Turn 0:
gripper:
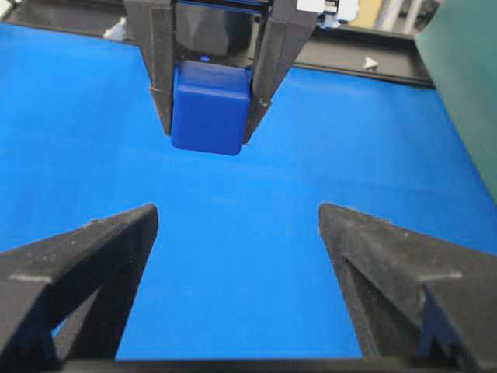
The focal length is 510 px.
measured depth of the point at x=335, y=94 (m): 0.727
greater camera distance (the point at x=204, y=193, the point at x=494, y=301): point at x=204, y=193
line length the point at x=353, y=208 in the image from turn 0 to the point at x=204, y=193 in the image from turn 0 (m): 0.168
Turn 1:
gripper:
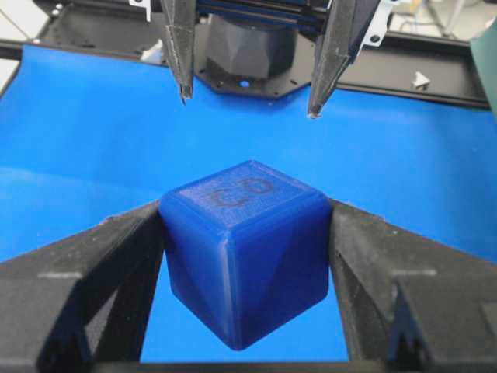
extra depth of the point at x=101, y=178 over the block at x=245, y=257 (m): 0.447
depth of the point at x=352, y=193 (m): 0.600
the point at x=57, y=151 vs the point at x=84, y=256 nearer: point at x=84, y=256
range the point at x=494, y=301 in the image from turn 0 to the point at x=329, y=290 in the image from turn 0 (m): 0.405
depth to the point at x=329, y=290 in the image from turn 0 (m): 0.477
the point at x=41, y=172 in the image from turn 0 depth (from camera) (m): 0.510
